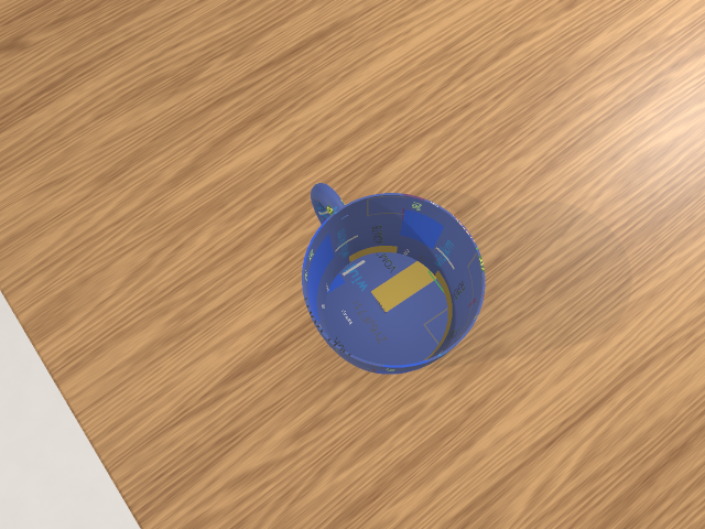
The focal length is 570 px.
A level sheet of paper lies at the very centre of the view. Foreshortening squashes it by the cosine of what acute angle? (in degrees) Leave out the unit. 19
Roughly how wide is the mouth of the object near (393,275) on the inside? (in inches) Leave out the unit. 3
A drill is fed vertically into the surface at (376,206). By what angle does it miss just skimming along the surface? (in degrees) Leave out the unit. 3
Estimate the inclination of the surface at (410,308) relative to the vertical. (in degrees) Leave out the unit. 90
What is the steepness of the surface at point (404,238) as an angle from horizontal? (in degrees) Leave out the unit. 82
